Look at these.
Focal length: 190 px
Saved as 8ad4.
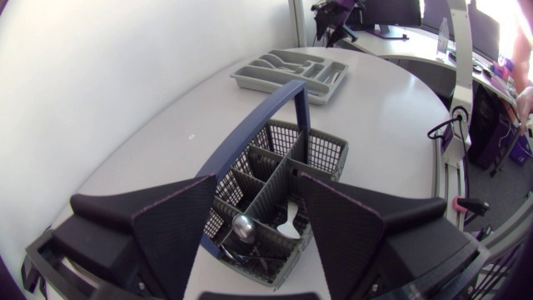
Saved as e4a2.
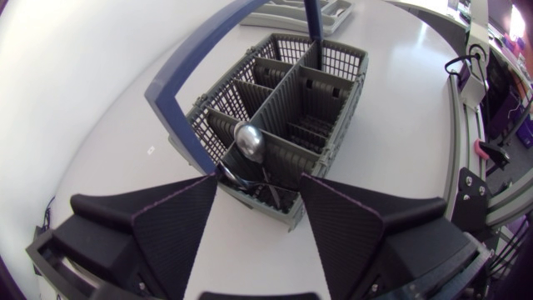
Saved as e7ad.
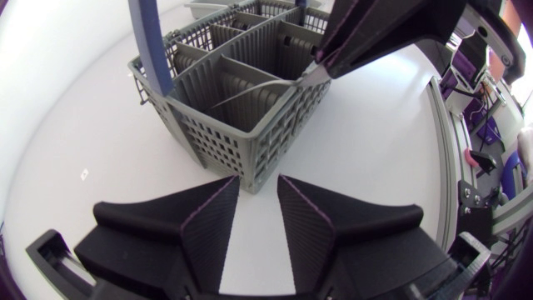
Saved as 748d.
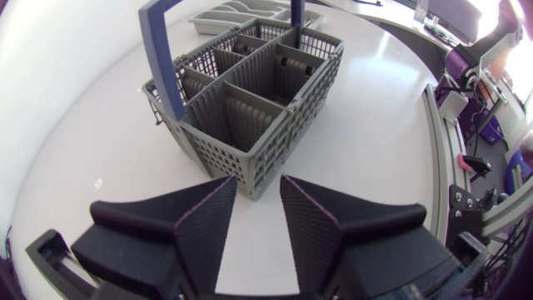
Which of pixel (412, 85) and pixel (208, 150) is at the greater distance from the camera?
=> It's pixel (412, 85).
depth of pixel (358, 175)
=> About 0.231m.
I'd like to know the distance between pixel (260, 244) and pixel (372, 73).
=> Around 0.420m, point to point.
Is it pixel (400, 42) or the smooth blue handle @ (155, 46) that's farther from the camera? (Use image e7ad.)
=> Farther: the smooth blue handle @ (155, 46)
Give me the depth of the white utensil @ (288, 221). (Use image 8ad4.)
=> Roughly 0.213m from the viewpoint.
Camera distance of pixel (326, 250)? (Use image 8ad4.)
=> 0.069m from the camera.
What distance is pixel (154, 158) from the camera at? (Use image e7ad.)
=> About 0.217m from the camera.
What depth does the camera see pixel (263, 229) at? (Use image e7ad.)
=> 0.174m, roughly.
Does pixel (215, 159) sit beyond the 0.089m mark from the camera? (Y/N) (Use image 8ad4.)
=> Y
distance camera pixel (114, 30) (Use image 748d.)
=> Looks like 0.409m.
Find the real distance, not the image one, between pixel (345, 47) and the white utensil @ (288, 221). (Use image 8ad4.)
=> Best guess: 1.291m.
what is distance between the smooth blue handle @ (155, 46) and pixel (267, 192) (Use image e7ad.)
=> Around 0.171m, point to point.
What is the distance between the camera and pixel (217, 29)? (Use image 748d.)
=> About 0.463m from the camera.
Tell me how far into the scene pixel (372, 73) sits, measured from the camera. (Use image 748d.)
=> 0.370m or so.
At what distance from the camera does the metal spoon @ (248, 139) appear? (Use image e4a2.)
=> Roughly 0.171m from the viewpoint.
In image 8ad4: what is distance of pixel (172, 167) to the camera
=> 0.446m.
